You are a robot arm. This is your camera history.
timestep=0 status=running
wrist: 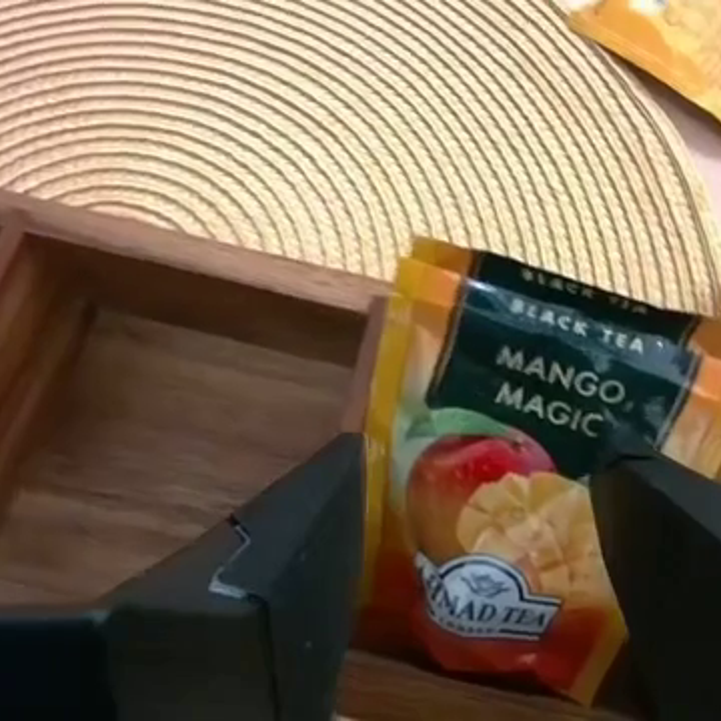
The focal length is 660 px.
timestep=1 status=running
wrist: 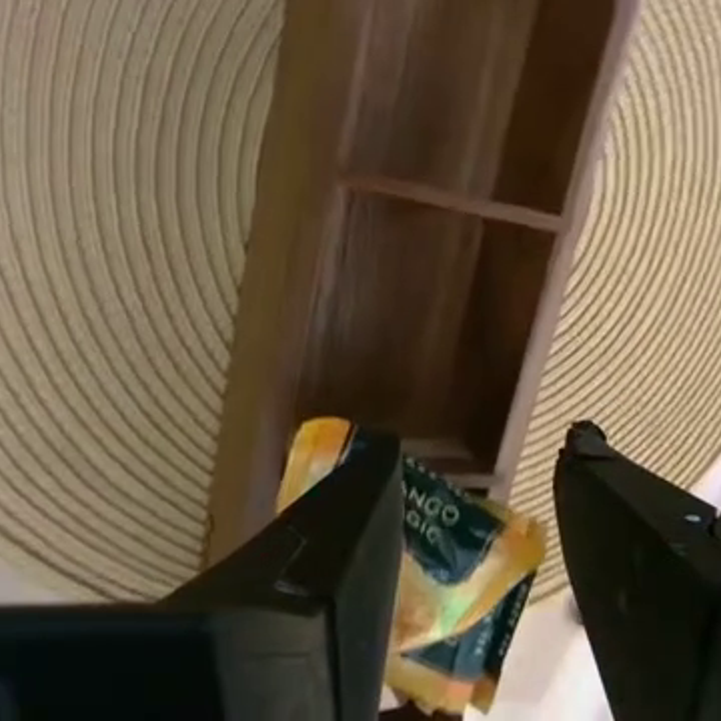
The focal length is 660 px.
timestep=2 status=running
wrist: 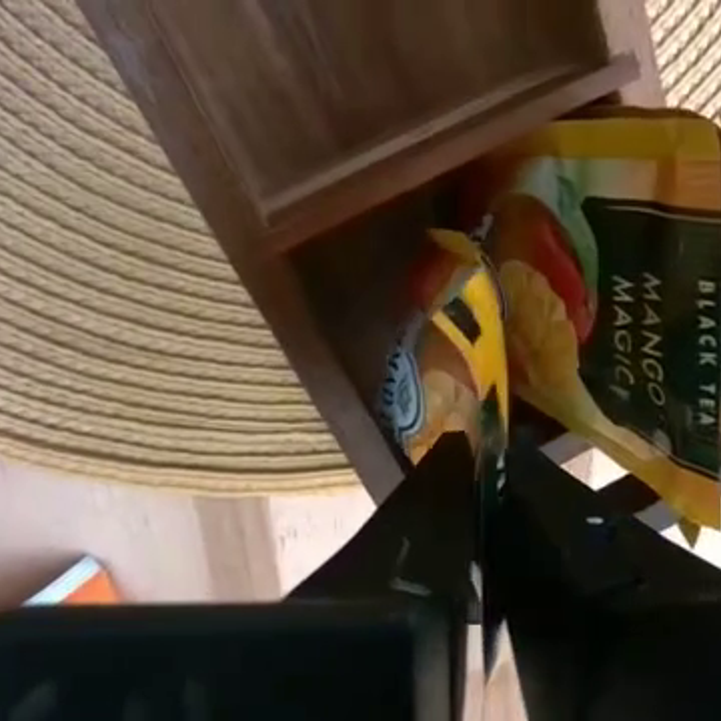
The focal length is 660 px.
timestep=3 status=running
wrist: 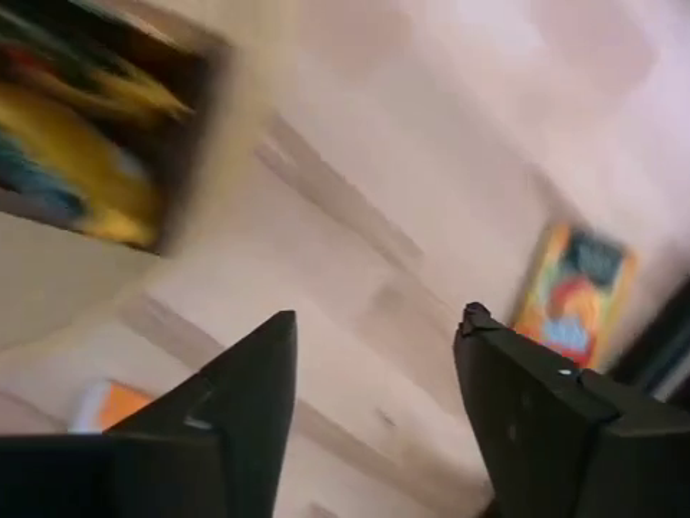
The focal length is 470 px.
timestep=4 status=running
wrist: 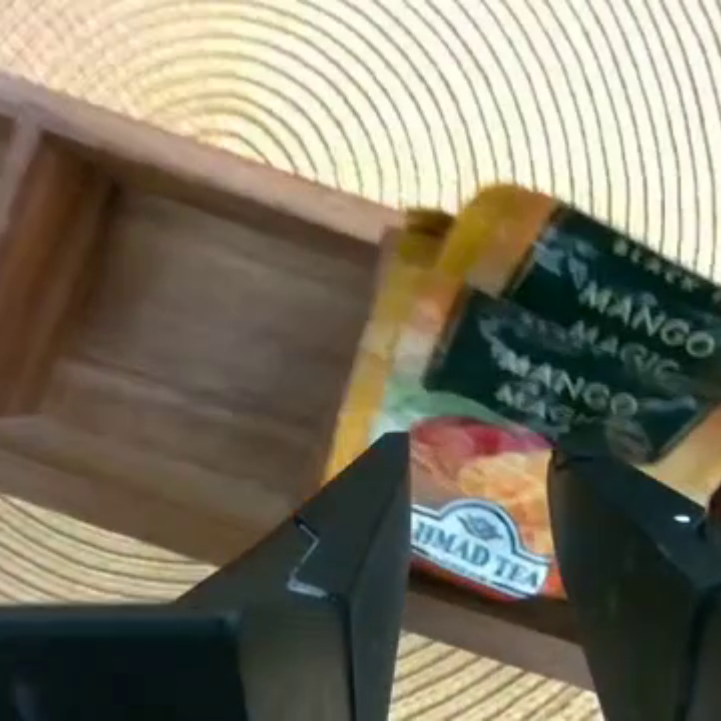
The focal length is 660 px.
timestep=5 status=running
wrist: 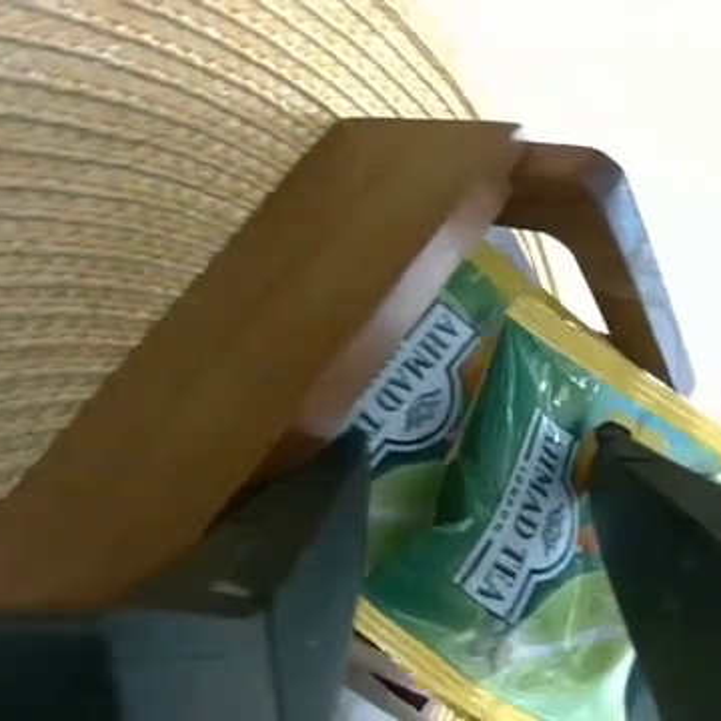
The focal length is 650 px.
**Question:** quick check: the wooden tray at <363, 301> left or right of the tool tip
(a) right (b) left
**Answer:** b

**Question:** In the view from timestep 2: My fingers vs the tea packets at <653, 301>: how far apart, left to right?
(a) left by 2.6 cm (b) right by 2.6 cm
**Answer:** b

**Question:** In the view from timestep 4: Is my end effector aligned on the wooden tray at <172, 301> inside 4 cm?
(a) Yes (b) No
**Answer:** b

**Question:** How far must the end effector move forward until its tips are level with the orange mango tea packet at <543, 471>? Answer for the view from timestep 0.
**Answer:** 0.8 cm

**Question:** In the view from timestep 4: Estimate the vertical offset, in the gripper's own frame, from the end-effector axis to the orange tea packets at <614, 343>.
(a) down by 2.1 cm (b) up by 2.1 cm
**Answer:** b

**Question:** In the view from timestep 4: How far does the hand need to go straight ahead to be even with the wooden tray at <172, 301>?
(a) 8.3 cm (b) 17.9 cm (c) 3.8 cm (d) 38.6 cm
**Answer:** a

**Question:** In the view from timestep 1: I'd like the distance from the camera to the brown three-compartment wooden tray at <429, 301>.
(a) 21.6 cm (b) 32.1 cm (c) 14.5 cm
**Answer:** a

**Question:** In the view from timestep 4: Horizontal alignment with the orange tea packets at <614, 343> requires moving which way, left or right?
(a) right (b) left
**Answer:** a

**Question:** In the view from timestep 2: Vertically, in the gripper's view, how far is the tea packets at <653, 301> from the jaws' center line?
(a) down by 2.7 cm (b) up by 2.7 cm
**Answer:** b

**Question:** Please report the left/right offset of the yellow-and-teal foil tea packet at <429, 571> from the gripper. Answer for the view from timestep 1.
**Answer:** left by 1.1 cm

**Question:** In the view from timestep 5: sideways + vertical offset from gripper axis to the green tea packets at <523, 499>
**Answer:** right by 0.5 cm and down by 0.5 cm

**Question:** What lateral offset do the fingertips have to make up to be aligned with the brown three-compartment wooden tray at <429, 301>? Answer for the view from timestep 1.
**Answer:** left by 1.1 cm

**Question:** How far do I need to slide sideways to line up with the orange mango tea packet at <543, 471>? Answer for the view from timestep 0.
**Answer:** right by 1.0 cm

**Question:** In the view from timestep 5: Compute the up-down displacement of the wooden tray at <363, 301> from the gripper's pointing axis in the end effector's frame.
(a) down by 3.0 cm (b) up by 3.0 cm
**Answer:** b

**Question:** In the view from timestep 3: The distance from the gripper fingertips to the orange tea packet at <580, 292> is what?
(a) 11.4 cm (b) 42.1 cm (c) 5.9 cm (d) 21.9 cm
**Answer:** d

